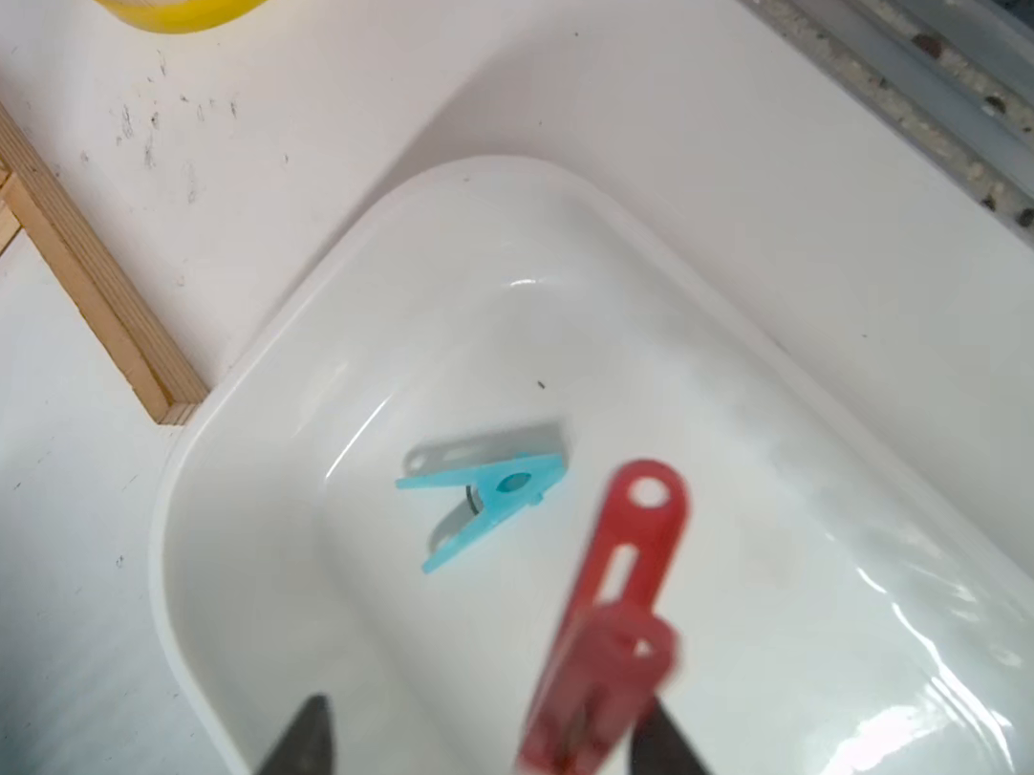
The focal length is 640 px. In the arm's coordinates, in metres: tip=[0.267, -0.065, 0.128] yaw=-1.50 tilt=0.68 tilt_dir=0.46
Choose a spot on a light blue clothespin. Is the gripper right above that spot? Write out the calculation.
Light blue clothespin: at (487, 490)
Where the gripper would land: (580, 594)
Gap right in the picture ~ -0.028 m
Gap up in the picture ~ 0.029 m
Picture right, in the arm's axes = (cos(yaw), sin(yaw)) = (cos(-1.50), sin(-1.50)) = (0.071, -0.997)
Picture up, in the arm's axes = (-sin(yaw), cos(yaw)) = (0.997, 0.071)
Move = gap right * picture right + gap up * picture up = -0.028 * (0.071, -0.997) + 0.029 * (0.997, 0.071) = (0.027, 0.030) m
Goal = tip + move = (0.267, -0.065) + (0.027, 0.030) = (0.294, -0.035) m
Length of the move = sqrt(0.027**2 + 0.030**2) = 0.040 m
Lined up (within 0.02 m)? 0.040 >= 0.02, so no
